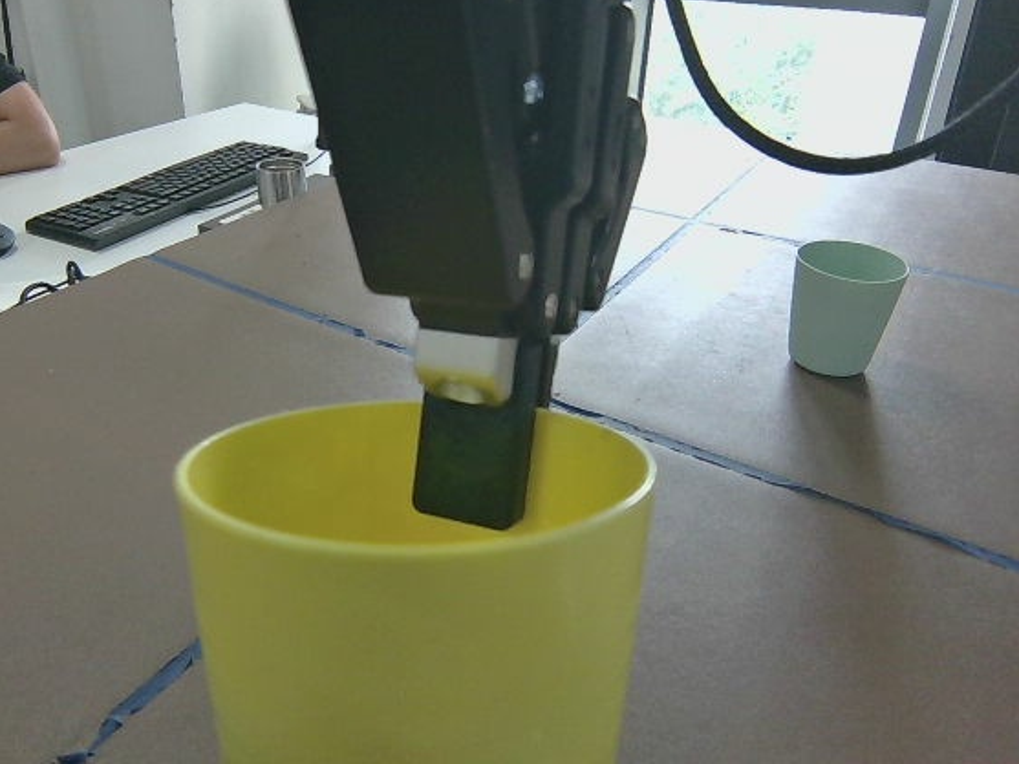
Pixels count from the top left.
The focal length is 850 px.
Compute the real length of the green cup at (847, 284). Approximately 10.0 cm.
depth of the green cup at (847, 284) Approximately 58.5 cm.
